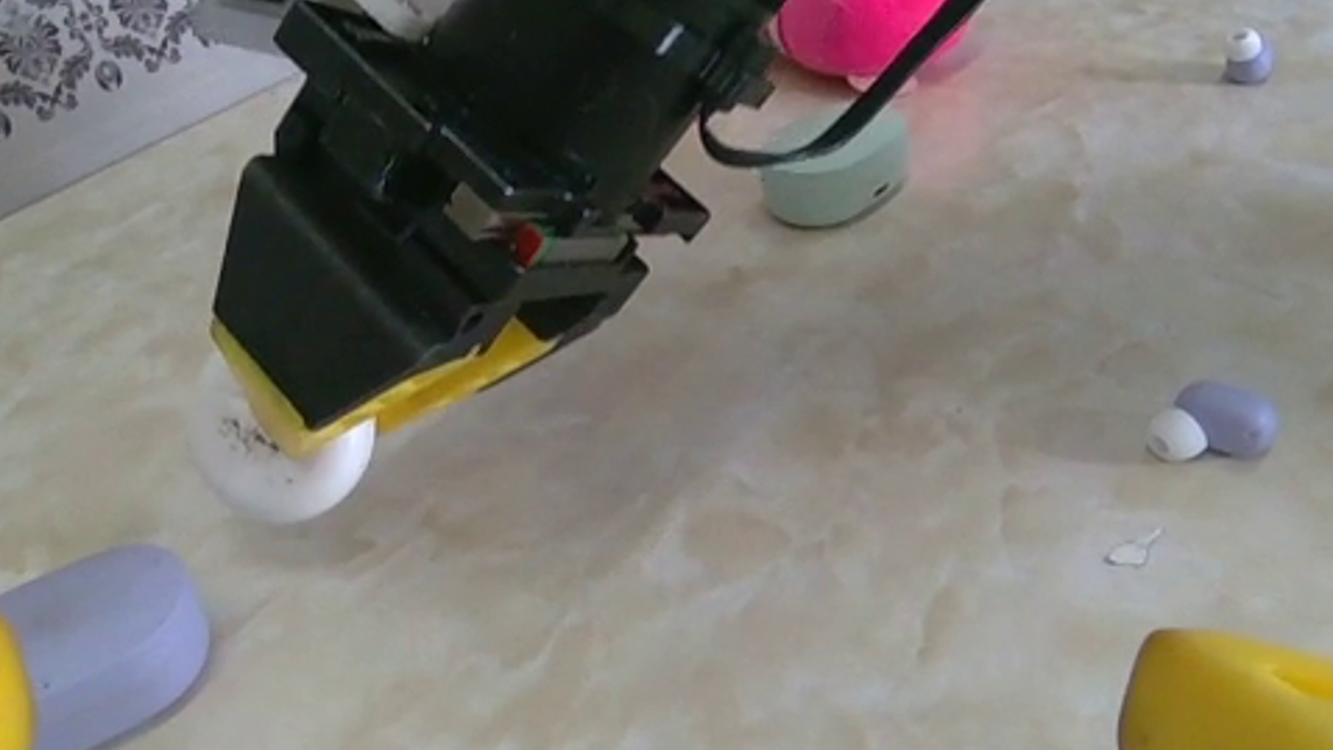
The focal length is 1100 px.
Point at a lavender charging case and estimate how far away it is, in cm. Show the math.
Pixel: (115, 625)
Edges: (65, 569), (132, 728)
Size in the image = √((132 − 65)² + (728 − 569)²) = 173 px
Actual size ≈ 4.1 cm
Distance = focal length × actual size ÷ size in the image = 1100 × 4.1 ÷ 173 = 26.1 cm
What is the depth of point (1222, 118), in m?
0.397
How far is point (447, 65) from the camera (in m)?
0.221
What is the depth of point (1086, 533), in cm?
24.9
